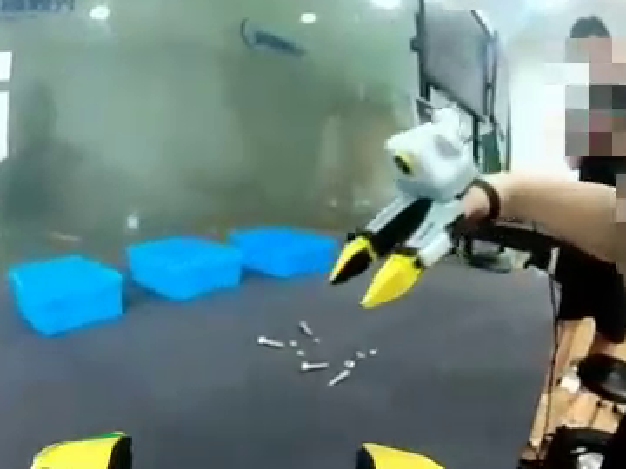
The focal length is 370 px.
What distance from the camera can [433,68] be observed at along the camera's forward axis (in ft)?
2.657

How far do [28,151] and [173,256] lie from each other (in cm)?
33.2

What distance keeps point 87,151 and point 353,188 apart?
82.6cm

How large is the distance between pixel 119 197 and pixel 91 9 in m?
0.402

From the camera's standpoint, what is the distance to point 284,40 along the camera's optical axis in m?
0.905

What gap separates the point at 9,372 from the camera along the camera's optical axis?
23.3 centimetres

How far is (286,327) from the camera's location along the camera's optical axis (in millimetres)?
403

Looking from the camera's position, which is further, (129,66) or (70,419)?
(129,66)

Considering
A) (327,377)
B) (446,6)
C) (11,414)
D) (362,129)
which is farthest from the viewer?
(362,129)

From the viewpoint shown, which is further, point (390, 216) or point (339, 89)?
point (339, 89)

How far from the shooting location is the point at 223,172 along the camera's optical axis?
82.5 cm

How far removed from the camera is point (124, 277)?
565 millimetres

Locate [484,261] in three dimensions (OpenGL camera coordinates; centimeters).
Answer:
(39.5, -4.8, -78.0)

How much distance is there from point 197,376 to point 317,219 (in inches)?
32.74

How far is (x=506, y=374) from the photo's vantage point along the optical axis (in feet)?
1.032

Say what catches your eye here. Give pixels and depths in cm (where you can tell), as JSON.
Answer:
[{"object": "dark bench", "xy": [204, 409], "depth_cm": 23.9}, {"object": "glass wall", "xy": [113, 75]}]

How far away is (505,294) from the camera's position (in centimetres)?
59.0

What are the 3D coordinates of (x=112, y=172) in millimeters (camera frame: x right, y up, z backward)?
(-375, 130, -624)
